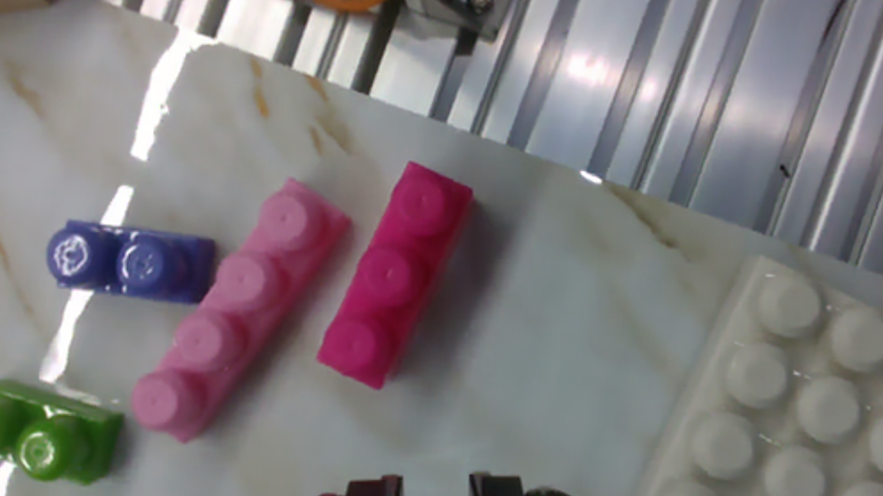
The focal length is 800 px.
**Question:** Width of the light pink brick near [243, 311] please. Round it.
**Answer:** 0.03 m

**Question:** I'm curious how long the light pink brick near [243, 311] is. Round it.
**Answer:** 0.12 m

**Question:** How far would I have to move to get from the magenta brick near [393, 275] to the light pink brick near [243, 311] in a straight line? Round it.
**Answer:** 0.08 m

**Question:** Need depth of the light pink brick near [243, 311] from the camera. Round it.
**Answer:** 0.35 m

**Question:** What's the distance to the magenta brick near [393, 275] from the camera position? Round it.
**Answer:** 0.32 m

